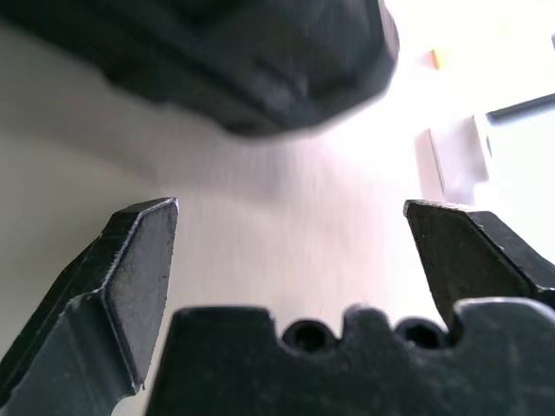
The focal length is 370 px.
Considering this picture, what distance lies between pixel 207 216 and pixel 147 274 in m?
0.048

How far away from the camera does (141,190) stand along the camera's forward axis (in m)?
0.101

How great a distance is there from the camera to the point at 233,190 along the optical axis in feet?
0.445

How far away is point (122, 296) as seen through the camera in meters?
0.064

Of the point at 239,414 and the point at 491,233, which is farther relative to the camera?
the point at 491,233

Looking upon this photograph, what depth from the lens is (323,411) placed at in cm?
4.0

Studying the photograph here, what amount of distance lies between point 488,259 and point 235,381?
0.052 metres

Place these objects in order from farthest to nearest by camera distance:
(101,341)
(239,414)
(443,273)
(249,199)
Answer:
(249,199)
(443,273)
(101,341)
(239,414)

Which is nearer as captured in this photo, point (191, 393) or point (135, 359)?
point (191, 393)

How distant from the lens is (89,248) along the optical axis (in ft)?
0.226

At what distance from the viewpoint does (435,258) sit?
0.091m

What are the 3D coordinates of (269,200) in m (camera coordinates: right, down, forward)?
(-0.004, -0.004, 0.156)

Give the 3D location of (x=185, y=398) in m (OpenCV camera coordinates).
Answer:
(-0.010, 0.021, 0.041)

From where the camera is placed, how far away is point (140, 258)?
7.2 centimetres

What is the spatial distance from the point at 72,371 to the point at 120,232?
0.084 feet

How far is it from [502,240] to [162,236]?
7.1 cm

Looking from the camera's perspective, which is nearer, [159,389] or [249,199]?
[159,389]

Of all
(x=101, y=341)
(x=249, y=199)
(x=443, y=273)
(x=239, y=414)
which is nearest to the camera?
(x=239, y=414)

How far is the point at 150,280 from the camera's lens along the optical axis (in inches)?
3.06

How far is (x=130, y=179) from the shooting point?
0.098 m

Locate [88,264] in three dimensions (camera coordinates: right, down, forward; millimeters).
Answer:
(-33, 10, 64)
